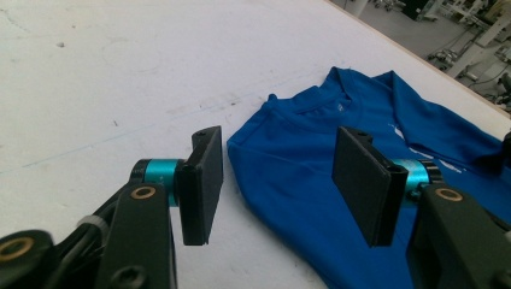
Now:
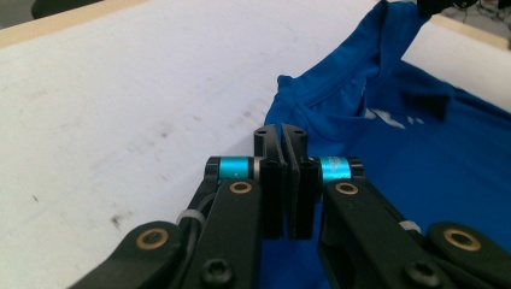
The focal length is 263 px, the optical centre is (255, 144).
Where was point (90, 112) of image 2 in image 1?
[166, 67]
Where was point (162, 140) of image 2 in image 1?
[231, 107]
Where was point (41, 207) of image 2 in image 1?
[120, 132]
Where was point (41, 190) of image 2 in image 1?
[121, 118]
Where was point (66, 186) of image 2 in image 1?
[144, 120]
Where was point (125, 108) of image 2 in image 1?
[198, 73]
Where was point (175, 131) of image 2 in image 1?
[242, 103]
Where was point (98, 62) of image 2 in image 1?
[172, 29]
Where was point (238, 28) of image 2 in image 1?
[294, 39]
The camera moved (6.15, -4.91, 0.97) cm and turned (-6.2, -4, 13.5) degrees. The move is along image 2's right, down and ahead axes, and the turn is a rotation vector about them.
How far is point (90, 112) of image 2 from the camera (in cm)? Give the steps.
Match in image 1: (166, 67)
Lens distortion: small
Without the rotation = (166, 67) rotated by (6.2, 4, -13.5) degrees = (164, 59)
Parallax in x = 164 − 90 = 74 px
Pixels from centre = 164 − 255 = -91 px
Depth = (focal length × move right − pixels from centre × move ahead) / parallax = (263 × 6.15 − (-91) × 0.97) / 74 = (1617.45 − (-88.27)) / 74 = 1705.72 / 74 = 23.1 cm
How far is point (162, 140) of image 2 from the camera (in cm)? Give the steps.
Match in image 1: (231, 107)
Lens distortion: small
Without the rotation = (231, 107) rotated by (6.2, 4, -13.5) degrees = (238, 83)
Parallax in x = 238 − 162 = 76 px
Pixels from centre = 238 − 255 = -17 px
Depth = (focal length × move right − pixels from centre × move ahead) / parallax = (263 × 6.15 − (-17) × 0.97) / 76 = (1617.45 − (-16.49)) / 76 = 1633.94 / 76 = 21.5 cm
